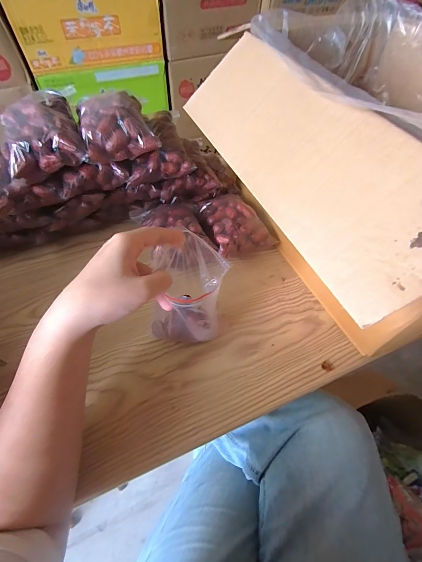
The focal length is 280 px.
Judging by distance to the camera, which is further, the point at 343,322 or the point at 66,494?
the point at 343,322

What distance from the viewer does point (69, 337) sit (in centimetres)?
22.4

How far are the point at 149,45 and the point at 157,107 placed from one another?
0.175 m

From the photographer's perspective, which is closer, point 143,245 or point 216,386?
point 143,245

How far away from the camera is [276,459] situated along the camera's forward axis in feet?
1.420

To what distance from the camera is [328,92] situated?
0.306 metres

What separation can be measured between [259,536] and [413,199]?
0.514 metres

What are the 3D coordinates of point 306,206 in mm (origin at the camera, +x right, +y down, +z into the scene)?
(104, -81, 302)

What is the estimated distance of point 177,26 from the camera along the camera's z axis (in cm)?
87.6

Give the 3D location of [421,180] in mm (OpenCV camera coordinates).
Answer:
(179, -86, 238)

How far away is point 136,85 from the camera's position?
946mm

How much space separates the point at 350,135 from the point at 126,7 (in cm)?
90.5

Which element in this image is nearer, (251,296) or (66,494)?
(66,494)

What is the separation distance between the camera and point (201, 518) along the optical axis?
0.450 meters

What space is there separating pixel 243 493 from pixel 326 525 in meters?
0.152

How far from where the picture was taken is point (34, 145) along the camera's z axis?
1.263 feet

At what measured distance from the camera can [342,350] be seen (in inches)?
17.08

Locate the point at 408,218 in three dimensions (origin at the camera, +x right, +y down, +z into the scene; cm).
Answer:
(17.1, -5.4, 24.2)

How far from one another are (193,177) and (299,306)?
308mm

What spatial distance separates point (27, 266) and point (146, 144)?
0.318 m

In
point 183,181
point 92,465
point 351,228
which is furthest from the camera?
point 183,181

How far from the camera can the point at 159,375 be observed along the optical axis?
1.328ft

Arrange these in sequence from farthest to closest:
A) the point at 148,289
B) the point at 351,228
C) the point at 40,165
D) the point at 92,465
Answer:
the point at 40,165
the point at 92,465
the point at 351,228
the point at 148,289
